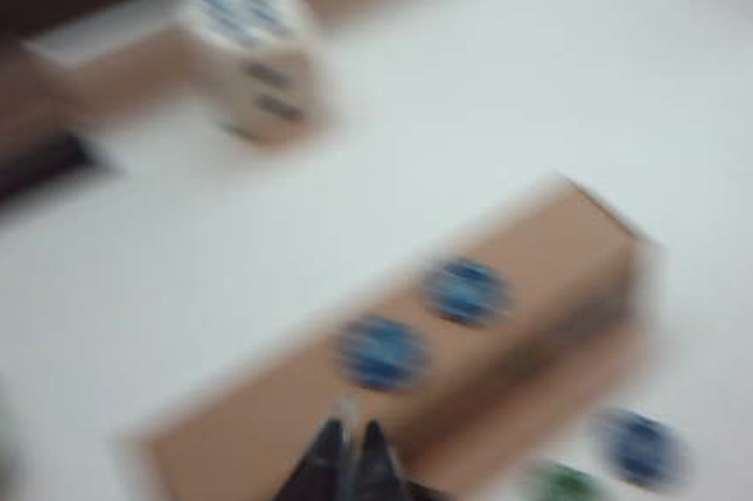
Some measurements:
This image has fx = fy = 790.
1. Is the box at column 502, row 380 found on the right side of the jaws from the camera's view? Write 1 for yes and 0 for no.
1
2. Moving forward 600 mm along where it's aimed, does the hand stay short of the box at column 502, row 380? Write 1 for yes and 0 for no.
0
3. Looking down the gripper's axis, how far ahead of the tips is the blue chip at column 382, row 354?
approximately 235 mm
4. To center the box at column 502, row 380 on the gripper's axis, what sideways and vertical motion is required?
right: 47 mm, down: 230 mm
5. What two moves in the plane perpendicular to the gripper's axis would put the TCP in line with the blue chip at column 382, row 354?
left: 15 mm, down: 213 mm
